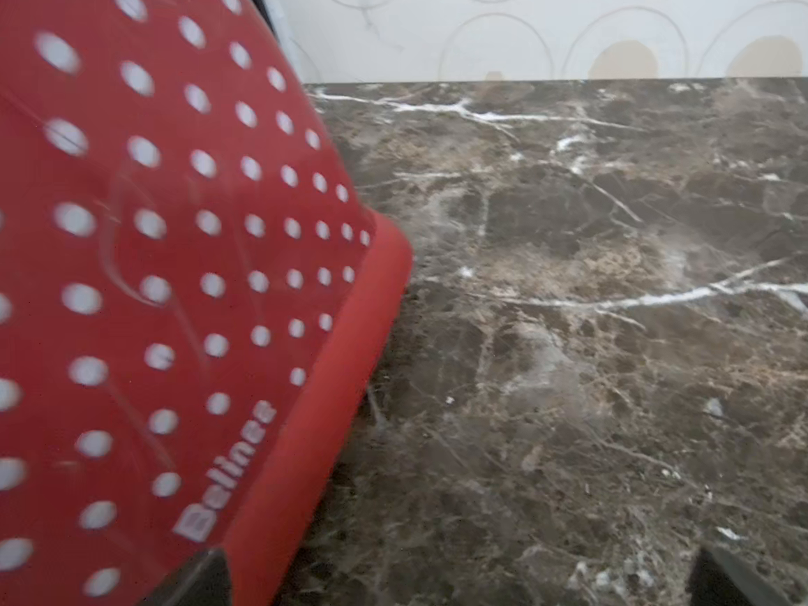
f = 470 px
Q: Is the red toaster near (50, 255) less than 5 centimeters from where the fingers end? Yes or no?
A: No
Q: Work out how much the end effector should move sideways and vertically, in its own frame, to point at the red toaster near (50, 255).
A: 9.0 centimeters to the left, then 5.2 centimeters up
